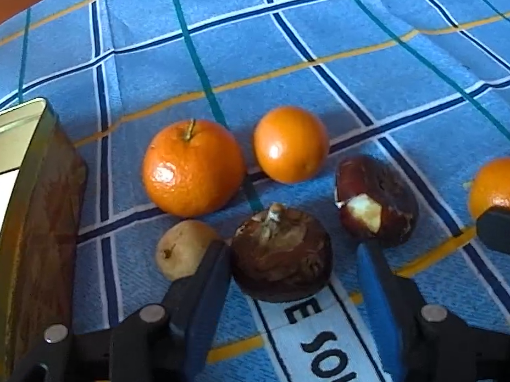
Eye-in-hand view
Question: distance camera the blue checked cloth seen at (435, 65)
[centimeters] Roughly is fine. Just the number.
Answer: 23

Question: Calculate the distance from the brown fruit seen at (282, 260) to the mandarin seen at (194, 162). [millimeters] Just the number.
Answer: 55

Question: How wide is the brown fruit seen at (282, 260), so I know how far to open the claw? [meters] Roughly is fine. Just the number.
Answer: 0.03

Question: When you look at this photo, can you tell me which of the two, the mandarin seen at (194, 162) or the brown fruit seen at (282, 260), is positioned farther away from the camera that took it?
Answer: mandarin

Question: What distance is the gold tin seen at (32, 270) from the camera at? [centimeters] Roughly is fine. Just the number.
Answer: 10

